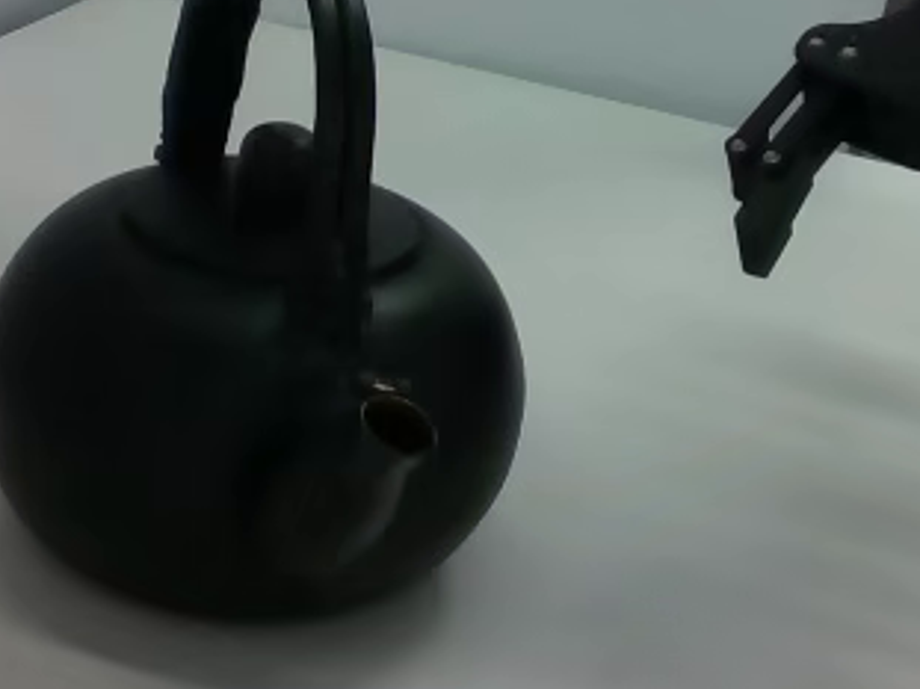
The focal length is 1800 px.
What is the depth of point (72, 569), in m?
0.44
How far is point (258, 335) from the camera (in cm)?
39.0
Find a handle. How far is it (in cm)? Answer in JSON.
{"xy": [226, 1], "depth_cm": 43.0}
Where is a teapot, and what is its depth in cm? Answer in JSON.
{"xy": [249, 365], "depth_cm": 38.8}
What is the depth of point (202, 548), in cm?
39.8
